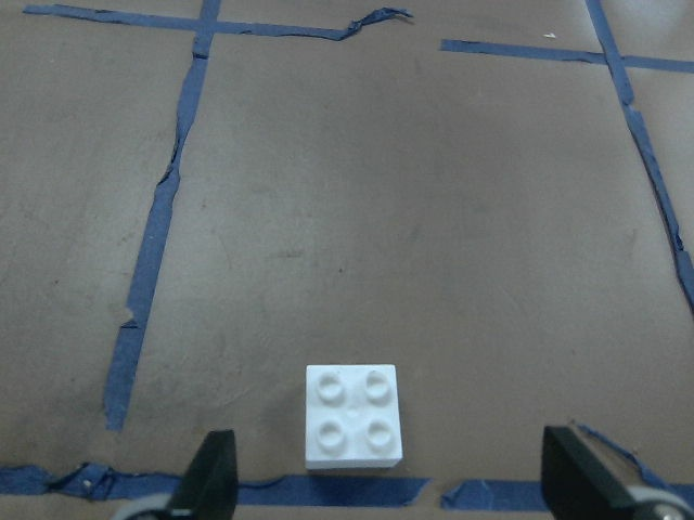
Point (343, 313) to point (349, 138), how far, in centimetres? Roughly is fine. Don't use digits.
ten centimetres
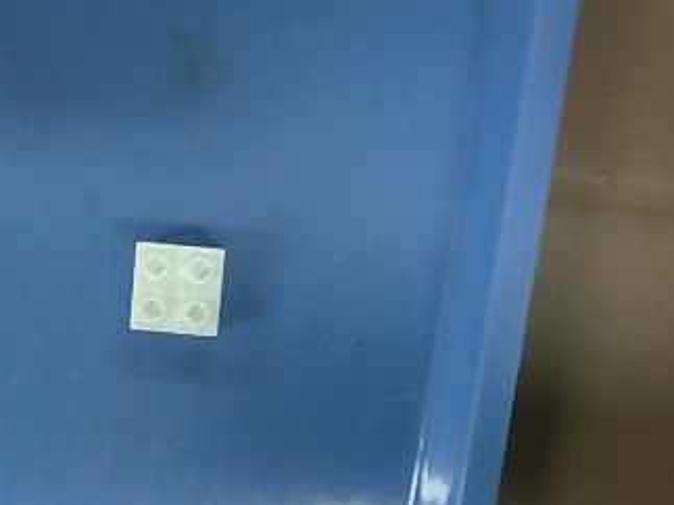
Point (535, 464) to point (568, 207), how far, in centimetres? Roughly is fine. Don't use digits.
ten centimetres
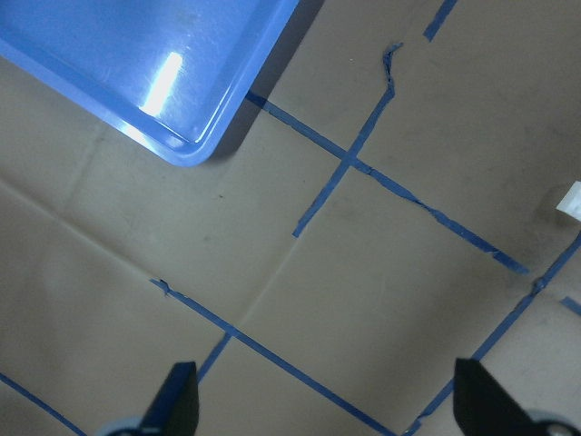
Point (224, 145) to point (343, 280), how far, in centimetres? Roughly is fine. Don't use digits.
nineteen centimetres
